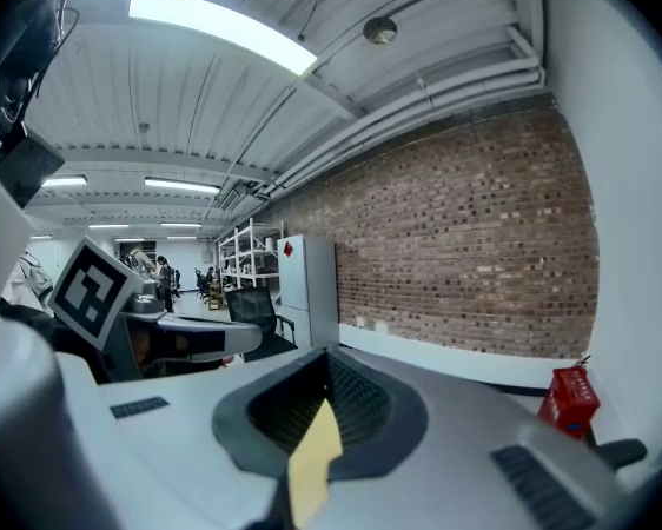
### Checking: how far is the spot at x=250, y=151 from the spot at x=468, y=289, in m? Return JSON.
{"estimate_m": 3.04}

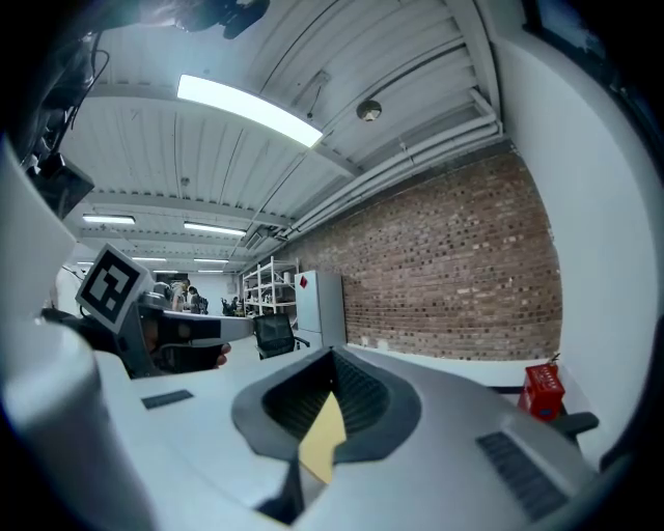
### Checking: how far is the spot at x=353, y=161 from the spot at x=387, y=345, in m? Return JSON.
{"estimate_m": 2.43}

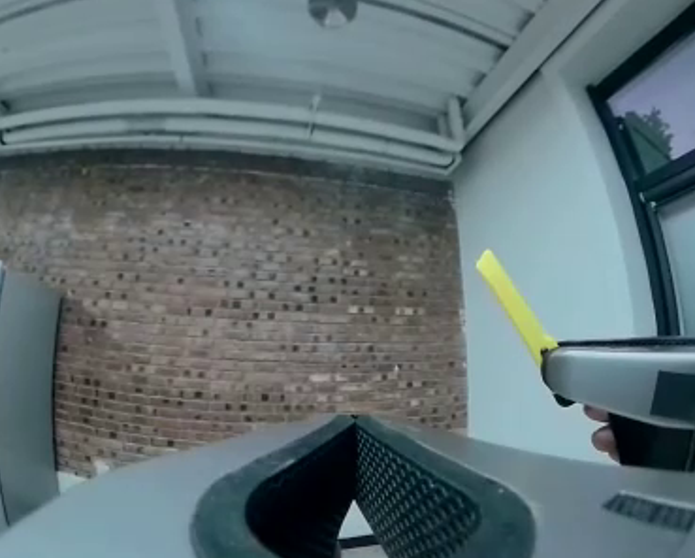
### Checking: how far is the spot at x=468, y=72 from the spot at x=560, y=48, in m? Return JSON.
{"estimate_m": 0.58}

